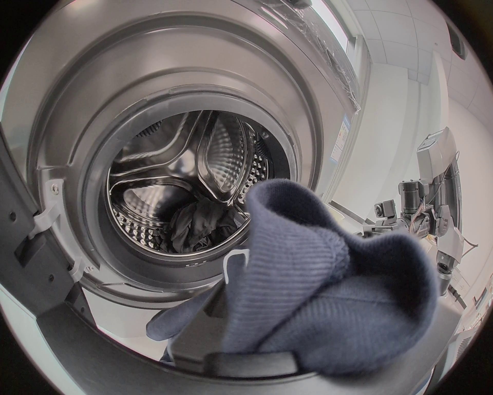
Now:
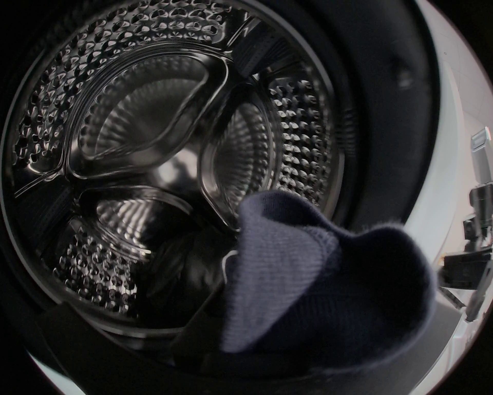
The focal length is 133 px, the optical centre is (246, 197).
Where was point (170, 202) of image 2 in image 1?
[177, 184]
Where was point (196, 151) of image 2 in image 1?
[193, 150]
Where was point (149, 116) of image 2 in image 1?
[160, 132]
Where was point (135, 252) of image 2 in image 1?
[153, 223]
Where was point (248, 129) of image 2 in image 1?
[228, 133]
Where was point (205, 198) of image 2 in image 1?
[200, 180]
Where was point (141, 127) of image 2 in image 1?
[156, 139]
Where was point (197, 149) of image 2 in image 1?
[194, 149]
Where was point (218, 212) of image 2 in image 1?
[210, 189]
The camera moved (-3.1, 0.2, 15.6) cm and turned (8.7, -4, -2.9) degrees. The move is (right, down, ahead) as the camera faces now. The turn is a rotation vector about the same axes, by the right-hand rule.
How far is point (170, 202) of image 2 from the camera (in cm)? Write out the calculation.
Match in image 1: (177, 184)
Lens distortion: too large to triangulate
Estimated depth ≈ 25.0 cm
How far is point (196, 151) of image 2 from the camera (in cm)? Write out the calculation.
Match in image 1: (193, 150)
Lens distortion: small
With the camera's turn undone = (193, 150) rotated by (-8.7, 4, 2.9) degrees = (207, 170)
Shift in y = 170 - 151 = 19 px
Pixels from centre = 170 - 197 = -27 px
Depth = (focal length * move down - pixels from centre * move ahead) / shift = (133 * 0.2 - (-27) * 15.6) / 19 = (26.6 - (-421.2)) / 19 = 447.8 / 19 = 23.6 cm
